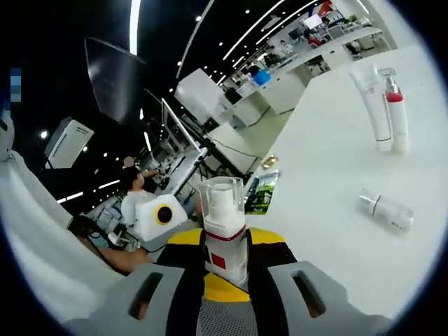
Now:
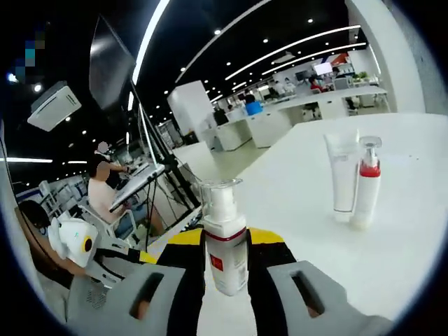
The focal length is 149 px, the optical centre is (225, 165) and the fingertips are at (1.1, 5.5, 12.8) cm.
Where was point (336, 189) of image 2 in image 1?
[373, 119]
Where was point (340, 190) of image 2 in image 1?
[377, 120]
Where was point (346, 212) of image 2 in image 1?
[386, 140]
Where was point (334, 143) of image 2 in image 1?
[360, 79]
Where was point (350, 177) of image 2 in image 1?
[381, 106]
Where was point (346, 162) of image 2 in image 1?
[374, 94]
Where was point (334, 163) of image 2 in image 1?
[366, 96]
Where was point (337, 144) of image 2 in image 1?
[363, 78]
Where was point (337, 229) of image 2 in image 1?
[382, 157]
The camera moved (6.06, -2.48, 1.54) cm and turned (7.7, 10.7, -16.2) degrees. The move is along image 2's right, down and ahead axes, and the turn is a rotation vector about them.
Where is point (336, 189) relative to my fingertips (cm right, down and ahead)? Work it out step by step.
Same point in image 1: (373, 119)
Lens distortion: too large to triangulate
Depth ≈ 19.4 cm
Right of the camera ≈ 18.5 cm
Down from the camera ≈ 4.0 cm
Offset = (right, down, depth) − fingertips = (18.5, 4.0, 19.4) − (1.1, 5.5, 12.8) = (17.4, -1.5, 6.6) cm
Between the fingers? no
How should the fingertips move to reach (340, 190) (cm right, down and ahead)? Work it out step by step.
Same point in image 1: (377, 120)
Lens distortion: too large to triangulate
Depth ≈ 18.6 cm
Right of the camera ≈ 18.9 cm
Down from the camera ≈ 4.2 cm
Offset = (right, down, depth) − fingertips = (18.9, 4.2, 18.6) − (1.1, 5.5, 12.8) = (17.8, -1.3, 5.8) cm
Between the fingers? no
